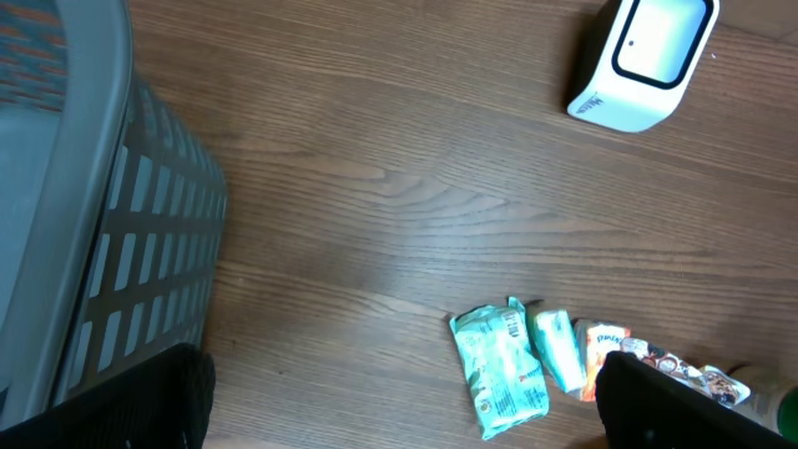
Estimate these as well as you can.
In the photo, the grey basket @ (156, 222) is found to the left of the gripper.
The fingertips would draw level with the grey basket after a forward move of 12 cm.
